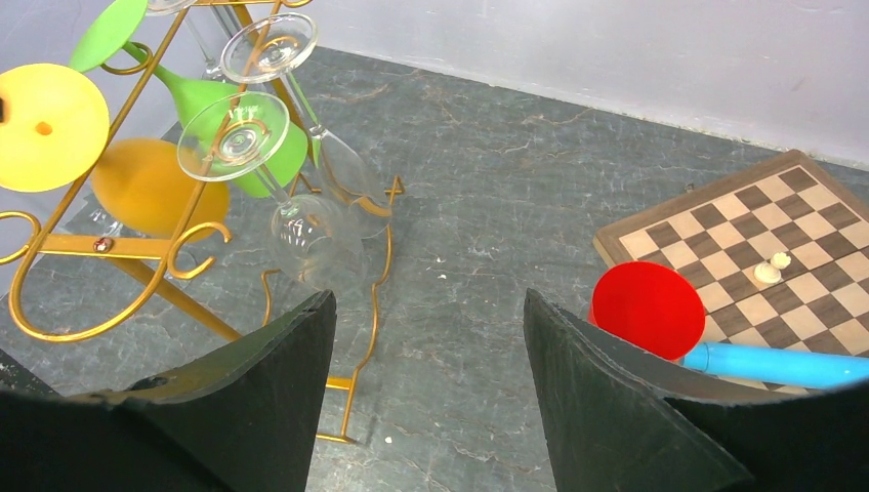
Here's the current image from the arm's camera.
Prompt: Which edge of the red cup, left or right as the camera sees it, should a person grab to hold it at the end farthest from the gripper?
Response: right

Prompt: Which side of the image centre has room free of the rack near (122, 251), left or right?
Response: right

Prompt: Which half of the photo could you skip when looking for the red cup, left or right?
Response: left

